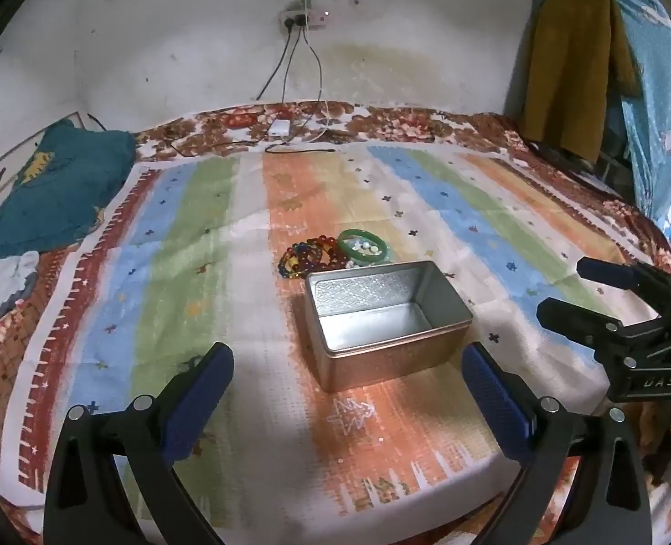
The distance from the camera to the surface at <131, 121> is 797 mm.
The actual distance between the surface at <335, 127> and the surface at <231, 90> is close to 452 mm.
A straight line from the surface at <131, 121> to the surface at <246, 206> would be 887 mm long.
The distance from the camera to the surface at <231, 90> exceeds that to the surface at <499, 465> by 700 mm.
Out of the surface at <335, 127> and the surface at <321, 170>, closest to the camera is the surface at <321, 170>.
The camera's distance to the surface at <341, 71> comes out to 917 mm.
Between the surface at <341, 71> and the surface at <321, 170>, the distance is 632 mm.
